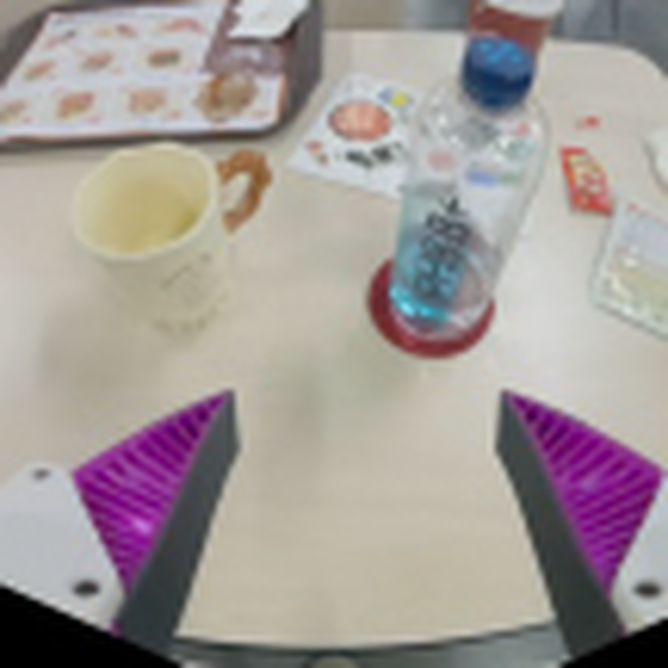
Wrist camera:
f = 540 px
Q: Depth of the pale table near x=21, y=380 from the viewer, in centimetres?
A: Approximately 34.7 centimetres.
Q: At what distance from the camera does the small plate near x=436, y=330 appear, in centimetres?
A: 32.1 centimetres, roughly.
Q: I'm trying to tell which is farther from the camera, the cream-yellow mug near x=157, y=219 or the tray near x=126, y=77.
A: My answer is the tray.
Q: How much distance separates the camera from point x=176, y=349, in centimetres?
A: It's about 36.4 centimetres away.
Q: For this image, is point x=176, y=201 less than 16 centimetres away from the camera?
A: No.
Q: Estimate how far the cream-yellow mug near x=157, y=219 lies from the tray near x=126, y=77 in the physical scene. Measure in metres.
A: I'd say 0.250 metres.
